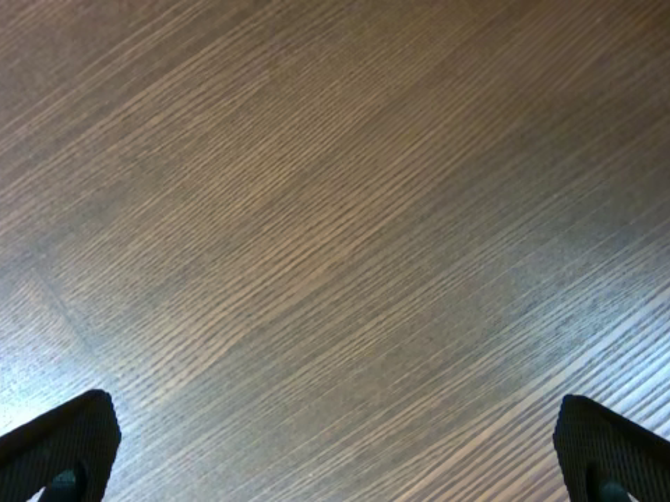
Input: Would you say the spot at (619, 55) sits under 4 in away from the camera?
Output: no
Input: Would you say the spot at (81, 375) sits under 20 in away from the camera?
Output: yes
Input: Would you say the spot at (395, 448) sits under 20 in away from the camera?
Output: yes
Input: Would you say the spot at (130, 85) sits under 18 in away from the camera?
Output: yes
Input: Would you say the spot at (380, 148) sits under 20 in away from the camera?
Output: yes
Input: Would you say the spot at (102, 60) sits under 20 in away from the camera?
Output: yes
